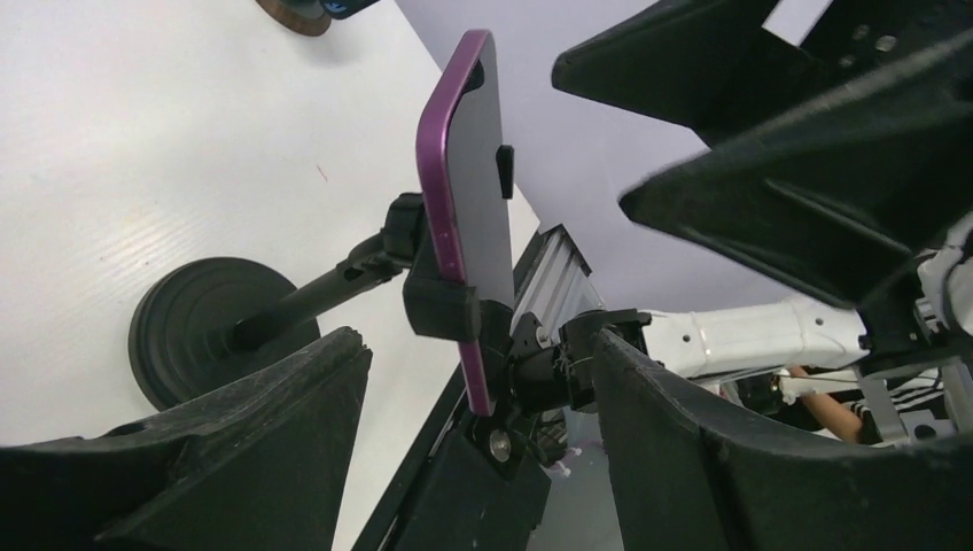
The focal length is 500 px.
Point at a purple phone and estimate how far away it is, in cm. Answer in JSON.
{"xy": [460, 132], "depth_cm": 13.3}
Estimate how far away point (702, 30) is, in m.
0.199
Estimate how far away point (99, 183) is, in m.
0.285
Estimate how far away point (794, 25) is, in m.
0.543
